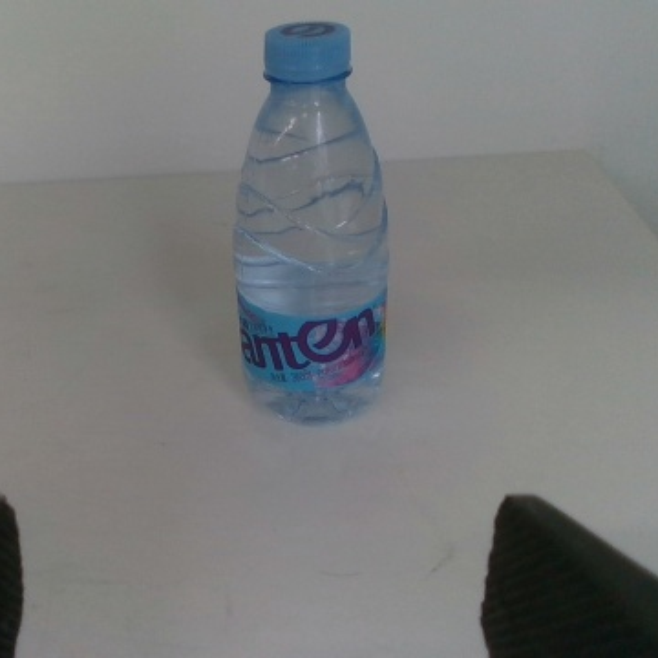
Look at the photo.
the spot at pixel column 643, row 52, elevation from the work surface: 6.8 centimetres
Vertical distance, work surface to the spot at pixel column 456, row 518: 0.0 centimetres
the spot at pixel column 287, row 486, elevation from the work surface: 0.0 centimetres
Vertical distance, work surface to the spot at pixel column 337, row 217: 10.4 centimetres
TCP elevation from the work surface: 15.2 centimetres
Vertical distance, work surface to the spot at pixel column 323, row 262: 8.6 centimetres
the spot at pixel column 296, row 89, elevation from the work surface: 15.2 centimetres
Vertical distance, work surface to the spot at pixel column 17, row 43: 10.2 centimetres
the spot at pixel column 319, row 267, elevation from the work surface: 8.4 centimetres
